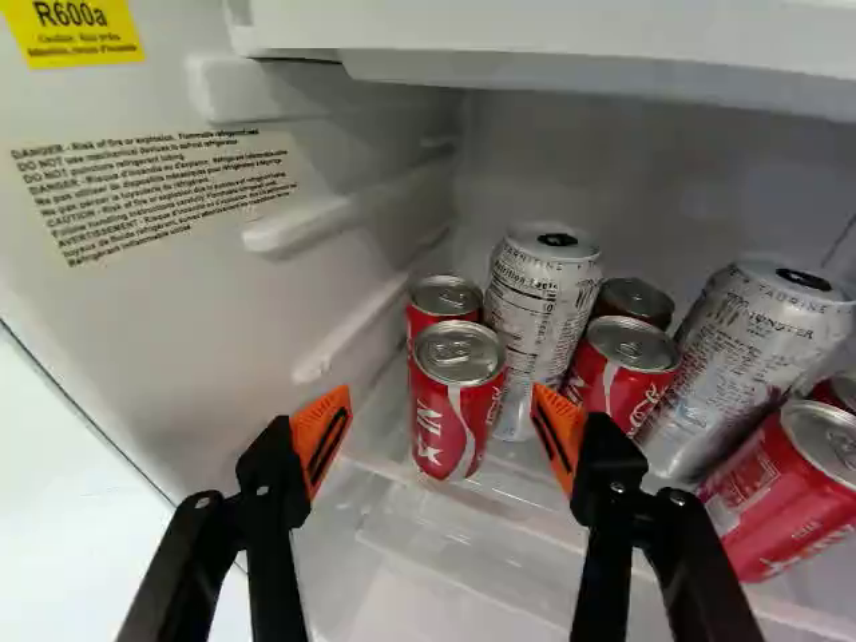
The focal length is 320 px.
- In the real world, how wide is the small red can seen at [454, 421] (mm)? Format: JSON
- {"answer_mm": 50}
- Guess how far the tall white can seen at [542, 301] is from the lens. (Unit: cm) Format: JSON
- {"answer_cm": 17.6}
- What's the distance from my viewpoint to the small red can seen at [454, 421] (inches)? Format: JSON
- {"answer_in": 7.1}
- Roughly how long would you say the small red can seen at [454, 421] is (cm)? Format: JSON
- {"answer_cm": 10.5}
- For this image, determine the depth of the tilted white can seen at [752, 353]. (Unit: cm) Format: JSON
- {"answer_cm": 16.1}
